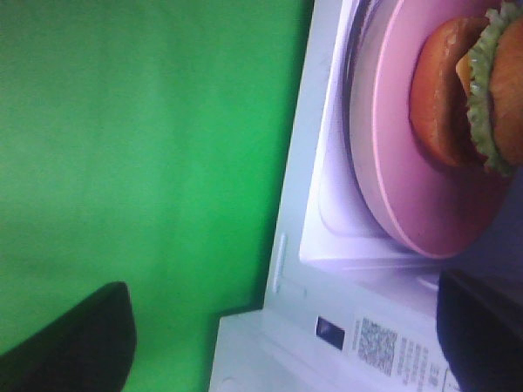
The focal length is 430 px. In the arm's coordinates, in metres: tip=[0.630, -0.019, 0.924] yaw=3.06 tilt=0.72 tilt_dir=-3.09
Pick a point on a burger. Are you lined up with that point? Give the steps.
Burger: pixel (488, 87)
Going straight down, the gripper lands at: (81, 191)
Offset right in the image: about 0.193 m
Offset up in the image: about 0.054 m
Image right, in the arm's axes = (cos(yaw), sin(yaw)) = (cos(3.06), sin(3.06)) = (-0.997, 0.082)
Image up, in the arm's axes = (-sin(yaw), cos(yaw)) = (-0.082, -0.997)
Move = offset right * image right + offset up * image up = 0.193 * (-0.997, 0.082) + 0.054 * (-0.082, -0.997) = (-0.197, -0.038) m
Target = tip + move = (0.630, -0.019) + (-0.197, -0.038) = (0.433, -0.057) m
Distance to move = sqrt((-0.197)^2 + (-0.038)^2) = 0.201 m
Lined up (within 0.02 m)? 0.201 >= 0.02, so no
